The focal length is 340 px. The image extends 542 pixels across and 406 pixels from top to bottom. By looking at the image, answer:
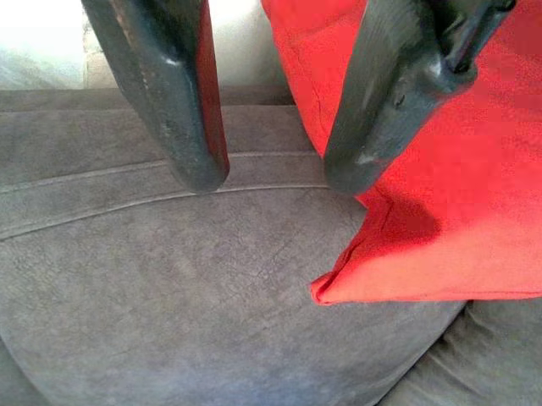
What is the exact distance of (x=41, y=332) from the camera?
0.297 meters

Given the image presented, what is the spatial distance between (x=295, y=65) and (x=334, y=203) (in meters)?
0.153

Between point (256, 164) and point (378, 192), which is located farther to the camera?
point (256, 164)

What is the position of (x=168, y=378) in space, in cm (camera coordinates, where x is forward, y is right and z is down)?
(33.8, -10.6, 18.0)

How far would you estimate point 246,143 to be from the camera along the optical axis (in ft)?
1.035

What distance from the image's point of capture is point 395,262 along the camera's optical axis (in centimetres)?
15.1

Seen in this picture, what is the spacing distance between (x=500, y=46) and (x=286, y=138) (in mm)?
181

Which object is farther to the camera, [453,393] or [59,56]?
[59,56]

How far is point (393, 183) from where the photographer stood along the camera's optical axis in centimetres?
17.1

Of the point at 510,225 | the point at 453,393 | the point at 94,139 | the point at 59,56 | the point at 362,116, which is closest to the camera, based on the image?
the point at 362,116

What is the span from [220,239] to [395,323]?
0.661 ft

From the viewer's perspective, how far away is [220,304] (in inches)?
11.50

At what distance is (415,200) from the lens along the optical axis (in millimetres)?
158

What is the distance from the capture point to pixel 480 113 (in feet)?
0.525

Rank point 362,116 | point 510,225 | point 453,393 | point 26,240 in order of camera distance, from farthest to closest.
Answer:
point 453,393 > point 26,240 > point 510,225 > point 362,116

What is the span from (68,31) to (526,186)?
0.640m

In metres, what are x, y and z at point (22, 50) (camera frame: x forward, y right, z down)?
(0.539, -0.408, -0.246)

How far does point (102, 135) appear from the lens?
1.046 feet

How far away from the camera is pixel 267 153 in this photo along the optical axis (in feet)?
1.006

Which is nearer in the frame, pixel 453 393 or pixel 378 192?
pixel 378 192

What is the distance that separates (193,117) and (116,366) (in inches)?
13.41

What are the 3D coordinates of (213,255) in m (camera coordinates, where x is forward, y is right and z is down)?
(0.278, -0.049, 0.045)

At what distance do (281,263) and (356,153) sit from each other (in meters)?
0.217
